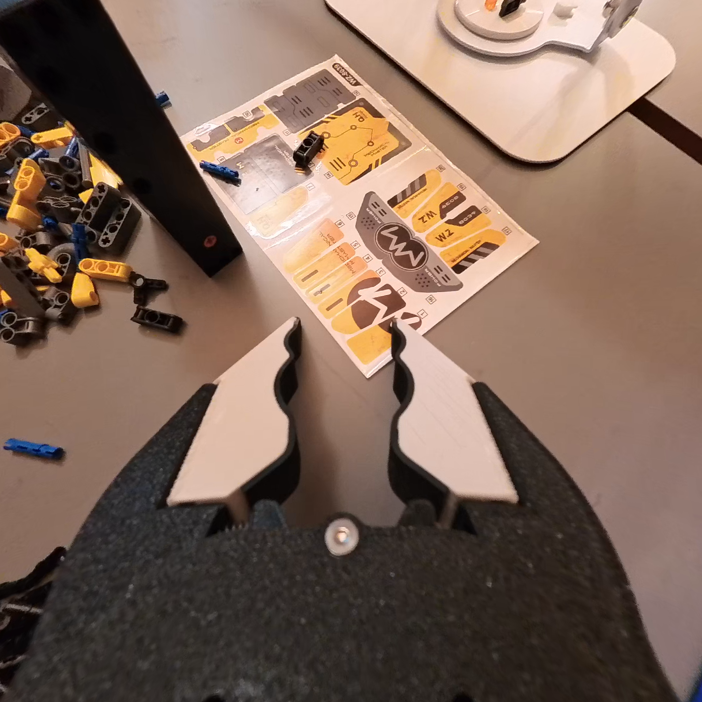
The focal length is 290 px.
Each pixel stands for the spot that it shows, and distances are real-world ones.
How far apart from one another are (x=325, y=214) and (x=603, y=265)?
0.162 metres

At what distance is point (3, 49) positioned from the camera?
0.216ft

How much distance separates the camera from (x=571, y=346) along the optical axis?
155 mm

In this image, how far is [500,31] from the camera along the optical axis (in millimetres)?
199

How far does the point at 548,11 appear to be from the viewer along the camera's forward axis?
21.1cm

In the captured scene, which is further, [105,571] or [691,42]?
[691,42]

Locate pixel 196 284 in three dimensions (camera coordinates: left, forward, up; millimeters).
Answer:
(84, 160, 36)

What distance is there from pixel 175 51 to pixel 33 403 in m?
0.245

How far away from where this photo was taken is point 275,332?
120mm

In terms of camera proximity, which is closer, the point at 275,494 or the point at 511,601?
the point at 511,601

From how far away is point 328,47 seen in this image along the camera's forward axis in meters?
0.210

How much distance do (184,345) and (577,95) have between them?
29.5 cm

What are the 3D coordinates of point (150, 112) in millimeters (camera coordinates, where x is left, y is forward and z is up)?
(62, 90, 73)

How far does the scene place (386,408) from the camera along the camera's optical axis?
14.5 cm

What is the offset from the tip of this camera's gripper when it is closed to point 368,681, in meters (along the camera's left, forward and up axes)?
(-0.002, -0.115, -0.057)

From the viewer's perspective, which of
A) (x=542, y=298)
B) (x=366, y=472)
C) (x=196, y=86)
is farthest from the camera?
(x=196, y=86)

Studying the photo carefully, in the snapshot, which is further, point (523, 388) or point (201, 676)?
point (523, 388)

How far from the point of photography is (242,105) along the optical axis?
194mm

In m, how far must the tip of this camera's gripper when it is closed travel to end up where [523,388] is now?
0.093

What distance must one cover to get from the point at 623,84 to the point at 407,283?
214 mm

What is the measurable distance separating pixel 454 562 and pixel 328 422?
0.098 meters

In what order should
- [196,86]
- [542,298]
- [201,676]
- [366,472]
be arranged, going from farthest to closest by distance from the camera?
1. [196,86]
2. [542,298]
3. [366,472]
4. [201,676]

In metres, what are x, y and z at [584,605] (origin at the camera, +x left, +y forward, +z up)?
(-0.037, 0.047, -0.041)

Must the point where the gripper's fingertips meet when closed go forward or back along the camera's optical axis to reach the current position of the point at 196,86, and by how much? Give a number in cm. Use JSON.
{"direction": "forward", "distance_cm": 4.5}

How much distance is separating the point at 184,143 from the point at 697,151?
12.96 inches

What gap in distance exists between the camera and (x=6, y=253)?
0.159 m

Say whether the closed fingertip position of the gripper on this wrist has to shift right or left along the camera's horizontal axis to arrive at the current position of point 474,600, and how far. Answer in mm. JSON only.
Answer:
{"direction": "right", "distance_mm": 19}
